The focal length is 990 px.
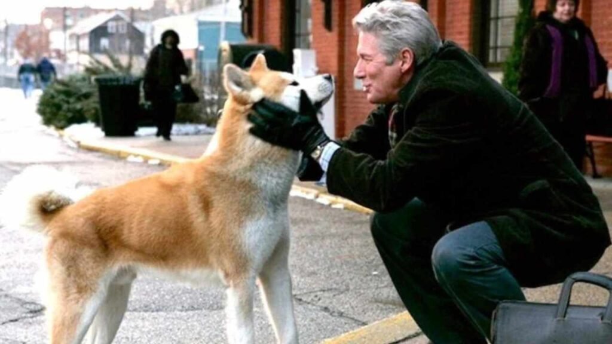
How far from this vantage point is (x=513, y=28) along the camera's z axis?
1244cm

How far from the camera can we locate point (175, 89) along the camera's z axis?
17.4 meters

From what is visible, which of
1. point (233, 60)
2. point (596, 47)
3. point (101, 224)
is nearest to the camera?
point (101, 224)

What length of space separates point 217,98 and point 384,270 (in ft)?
44.8

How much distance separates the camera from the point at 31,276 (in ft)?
21.9

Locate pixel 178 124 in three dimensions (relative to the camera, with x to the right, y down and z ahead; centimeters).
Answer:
(-272, -102, 2111)

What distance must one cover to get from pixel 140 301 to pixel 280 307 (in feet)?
5.90

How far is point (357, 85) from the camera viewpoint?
1492 cm

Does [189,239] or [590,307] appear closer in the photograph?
[590,307]

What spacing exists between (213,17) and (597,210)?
5092 centimetres

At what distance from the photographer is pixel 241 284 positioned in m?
4.14

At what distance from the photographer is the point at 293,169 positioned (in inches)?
169

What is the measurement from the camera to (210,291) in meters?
6.20

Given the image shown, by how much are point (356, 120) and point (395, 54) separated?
1135 cm

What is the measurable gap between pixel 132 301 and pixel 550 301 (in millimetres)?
2458

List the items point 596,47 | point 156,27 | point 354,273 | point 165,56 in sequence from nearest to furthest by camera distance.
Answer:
point 354,273, point 596,47, point 165,56, point 156,27

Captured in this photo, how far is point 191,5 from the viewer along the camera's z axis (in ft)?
259

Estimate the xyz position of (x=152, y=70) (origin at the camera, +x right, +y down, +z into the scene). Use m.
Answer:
(-2.70, -1.79, 17.34)

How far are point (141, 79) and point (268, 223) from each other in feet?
52.9

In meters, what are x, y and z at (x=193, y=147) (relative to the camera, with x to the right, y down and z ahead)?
(-1.84, -0.41, 16.16)

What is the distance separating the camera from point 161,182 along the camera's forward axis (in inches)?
173

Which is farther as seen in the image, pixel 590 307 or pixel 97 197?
pixel 97 197

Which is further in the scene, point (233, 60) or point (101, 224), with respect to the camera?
point (233, 60)
